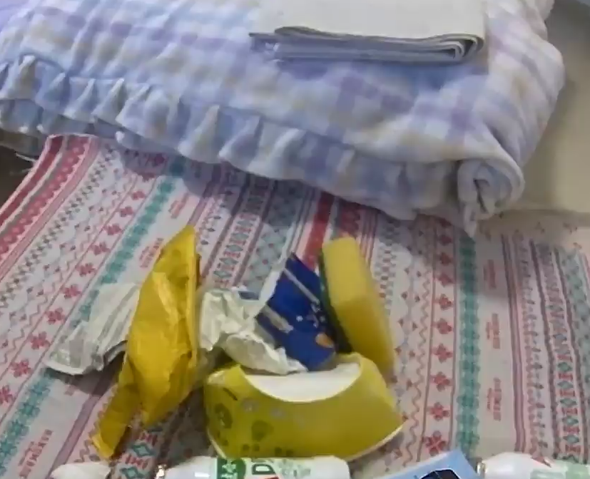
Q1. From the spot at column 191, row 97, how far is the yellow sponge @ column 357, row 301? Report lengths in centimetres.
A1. about 28.5 centimetres

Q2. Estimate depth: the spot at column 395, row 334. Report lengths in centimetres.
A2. about 39.5 centimetres

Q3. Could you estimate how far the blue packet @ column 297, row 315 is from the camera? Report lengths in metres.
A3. about 0.322 metres

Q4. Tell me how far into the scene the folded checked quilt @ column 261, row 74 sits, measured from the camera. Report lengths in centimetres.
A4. about 46.6 centimetres

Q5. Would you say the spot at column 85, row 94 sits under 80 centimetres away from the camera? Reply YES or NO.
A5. YES

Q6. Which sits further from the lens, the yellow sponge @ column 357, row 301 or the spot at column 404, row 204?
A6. the spot at column 404, row 204

